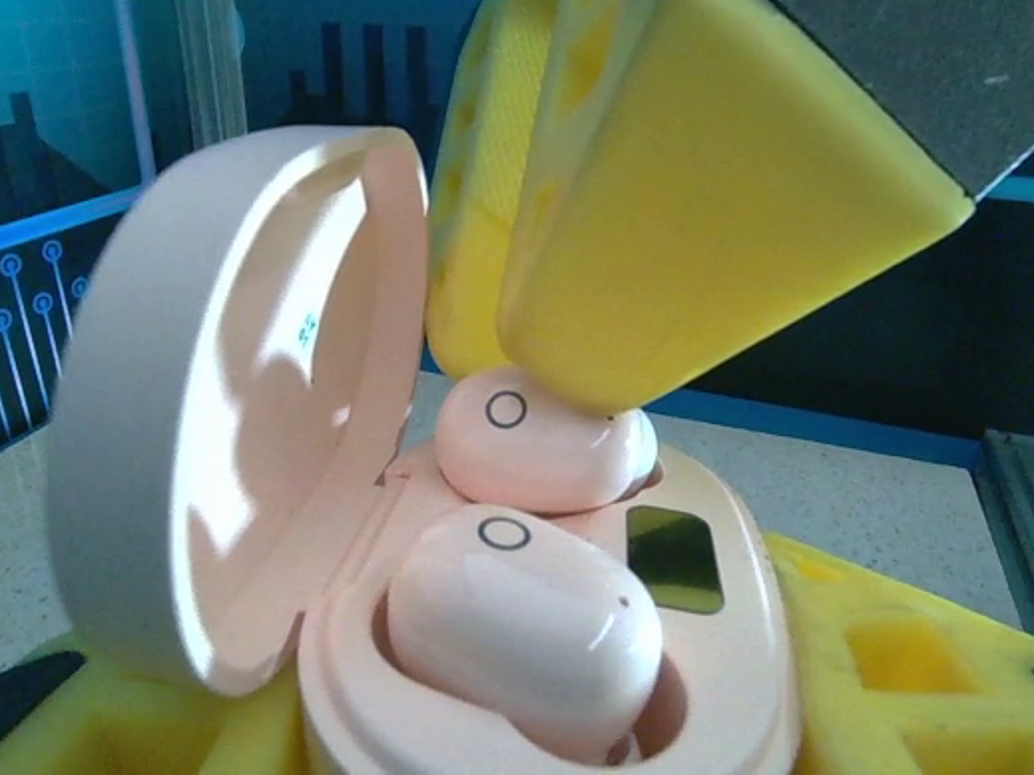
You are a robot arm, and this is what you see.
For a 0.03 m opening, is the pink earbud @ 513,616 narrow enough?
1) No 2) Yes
2)
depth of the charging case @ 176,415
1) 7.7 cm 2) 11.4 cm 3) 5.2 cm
3)
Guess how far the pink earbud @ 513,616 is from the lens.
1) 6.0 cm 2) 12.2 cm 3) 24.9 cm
1)
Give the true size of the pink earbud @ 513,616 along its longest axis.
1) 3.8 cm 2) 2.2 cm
2)
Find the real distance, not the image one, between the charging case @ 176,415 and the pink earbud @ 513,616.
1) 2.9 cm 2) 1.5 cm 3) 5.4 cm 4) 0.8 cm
1)
